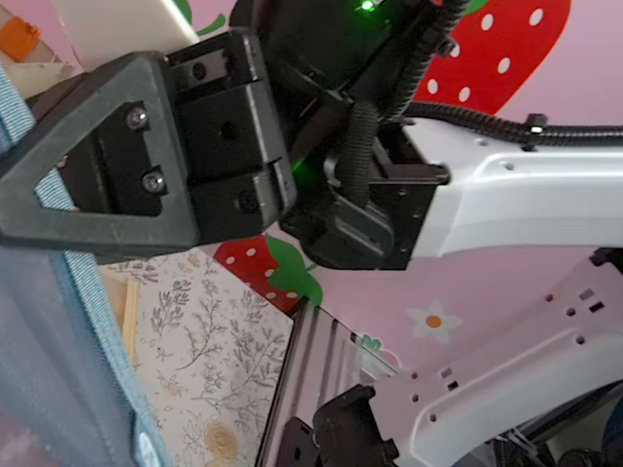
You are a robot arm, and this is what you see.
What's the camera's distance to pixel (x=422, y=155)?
0.283 metres.
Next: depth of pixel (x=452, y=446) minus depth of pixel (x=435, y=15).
0.270 metres.
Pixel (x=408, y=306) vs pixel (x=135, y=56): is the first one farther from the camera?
Yep.
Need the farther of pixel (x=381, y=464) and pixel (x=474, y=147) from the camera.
Pixel (x=381, y=464).
